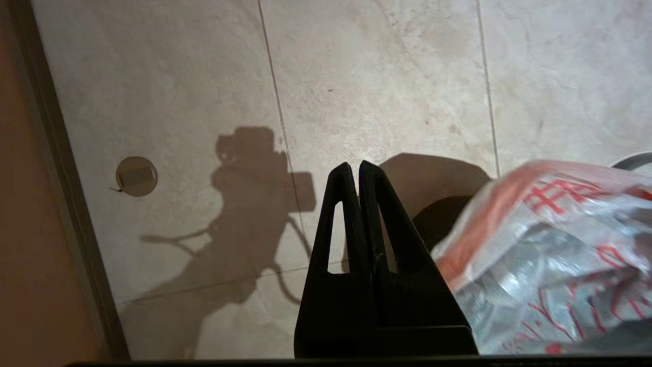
Input: Not the length, the width: how wide is the round floor fitting in inches?
Output: Looks like 2.4 inches.
